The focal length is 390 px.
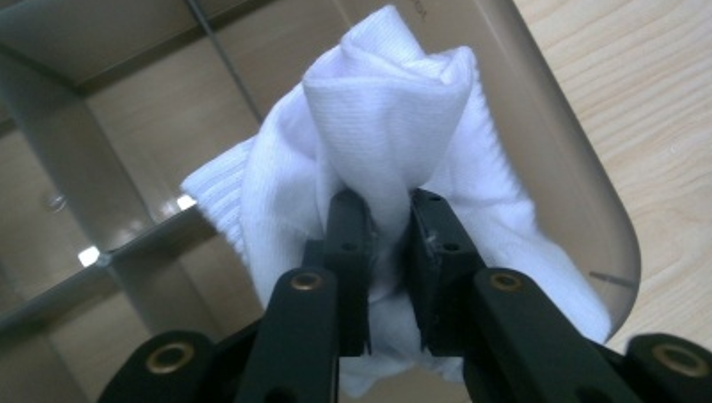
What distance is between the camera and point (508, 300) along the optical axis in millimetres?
64

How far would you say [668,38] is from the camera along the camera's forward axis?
0.624ft

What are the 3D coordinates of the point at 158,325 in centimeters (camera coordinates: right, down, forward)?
(-5.9, 3.7, 11.5)

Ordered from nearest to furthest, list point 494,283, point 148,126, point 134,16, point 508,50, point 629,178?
point 494,283 < point 508,50 < point 134,16 < point 148,126 < point 629,178

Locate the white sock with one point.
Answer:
(398,109)

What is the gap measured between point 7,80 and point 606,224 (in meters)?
0.171

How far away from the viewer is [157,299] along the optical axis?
0.123 meters

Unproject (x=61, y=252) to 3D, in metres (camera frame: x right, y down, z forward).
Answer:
(-0.118, 0.021, 0.151)

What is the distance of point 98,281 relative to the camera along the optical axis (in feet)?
0.500

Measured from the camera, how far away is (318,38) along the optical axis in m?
0.167

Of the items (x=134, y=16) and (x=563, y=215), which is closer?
(x=563, y=215)

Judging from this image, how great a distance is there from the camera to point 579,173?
0.316 ft

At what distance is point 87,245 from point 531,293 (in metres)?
0.163

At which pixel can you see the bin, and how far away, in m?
(549, 118), 0.096 m

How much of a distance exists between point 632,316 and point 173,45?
24.3 cm

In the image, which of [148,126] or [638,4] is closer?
[148,126]

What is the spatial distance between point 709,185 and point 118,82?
27.8cm

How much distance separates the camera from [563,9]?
0.183m

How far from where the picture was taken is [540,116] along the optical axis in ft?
0.315
